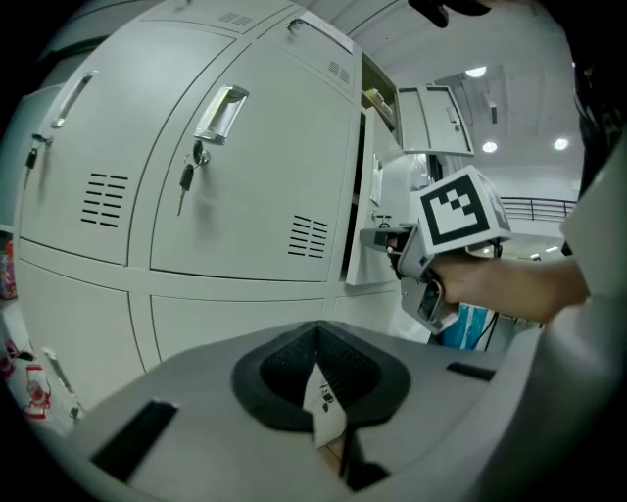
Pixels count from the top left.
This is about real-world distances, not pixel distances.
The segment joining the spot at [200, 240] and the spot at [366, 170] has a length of 12.4 inches.
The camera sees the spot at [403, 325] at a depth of 17.4 inches.
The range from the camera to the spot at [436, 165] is 141.0 inches.
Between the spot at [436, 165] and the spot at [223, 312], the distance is 238.0 inches.
